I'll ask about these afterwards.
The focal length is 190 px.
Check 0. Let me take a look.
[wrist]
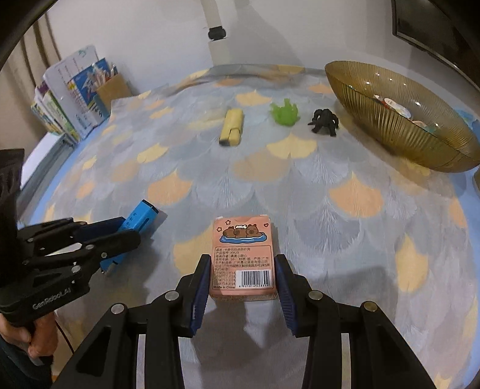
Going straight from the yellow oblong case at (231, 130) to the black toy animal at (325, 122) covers 11 centimeters.
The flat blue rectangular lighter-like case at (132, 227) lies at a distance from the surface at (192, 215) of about 6 centimeters.
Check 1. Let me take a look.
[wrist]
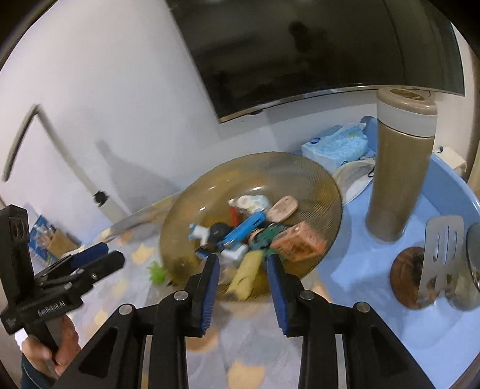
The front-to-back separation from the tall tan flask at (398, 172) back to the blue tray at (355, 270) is 6 centimeters.
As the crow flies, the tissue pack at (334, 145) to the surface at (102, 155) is 53 centimeters.
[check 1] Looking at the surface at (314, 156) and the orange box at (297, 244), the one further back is the surface at (314, 156).
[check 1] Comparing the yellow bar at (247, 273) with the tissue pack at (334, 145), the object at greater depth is the tissue pack.
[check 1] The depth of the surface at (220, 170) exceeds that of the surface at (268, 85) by 10 centimeters.
